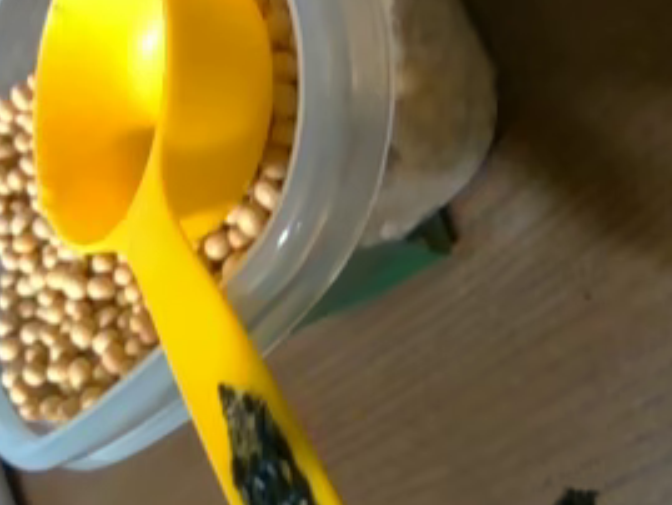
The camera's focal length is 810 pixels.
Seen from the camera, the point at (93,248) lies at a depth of 0.157 metres.
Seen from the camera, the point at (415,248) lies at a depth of 0.184 metres.
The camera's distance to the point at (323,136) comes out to 0.119 metres.
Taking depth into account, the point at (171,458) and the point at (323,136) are 0.187 metres apart.
